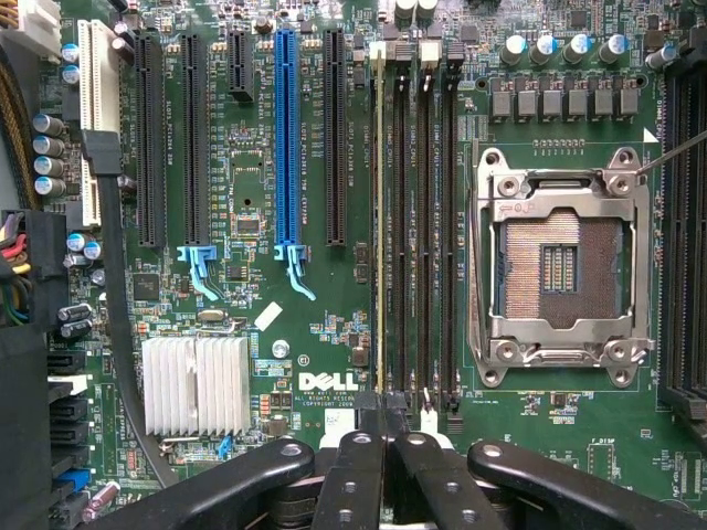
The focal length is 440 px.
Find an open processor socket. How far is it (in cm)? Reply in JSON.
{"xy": [563, 266], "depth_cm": 18.7}
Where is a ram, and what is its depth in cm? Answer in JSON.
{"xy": [380, 222], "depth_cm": 18.6}
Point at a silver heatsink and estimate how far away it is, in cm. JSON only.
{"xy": [196, 384], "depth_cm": 19.1}
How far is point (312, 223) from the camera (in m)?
0.194
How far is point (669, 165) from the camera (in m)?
0.183
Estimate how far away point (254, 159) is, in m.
0.195
